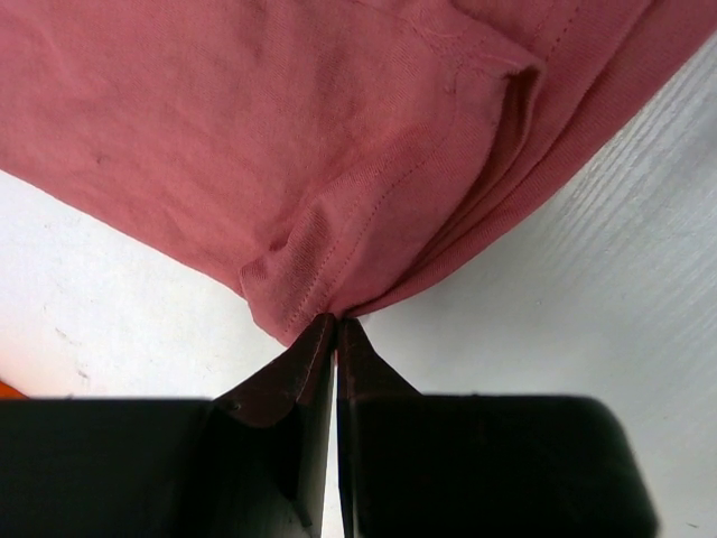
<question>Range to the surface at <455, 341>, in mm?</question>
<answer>164 millimeters.</answer>
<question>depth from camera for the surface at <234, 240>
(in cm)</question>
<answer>Roughly 17.1 centimeters.</answer>
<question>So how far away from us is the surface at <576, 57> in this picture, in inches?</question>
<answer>Approximately 4.3 inches.</answer>
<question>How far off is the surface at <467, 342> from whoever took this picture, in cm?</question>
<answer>16.3 centimeters.</answer>
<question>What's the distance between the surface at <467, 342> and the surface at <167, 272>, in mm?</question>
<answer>approx 131 millimeters</answer>
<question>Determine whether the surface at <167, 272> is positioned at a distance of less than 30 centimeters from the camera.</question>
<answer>Yes.</answer>
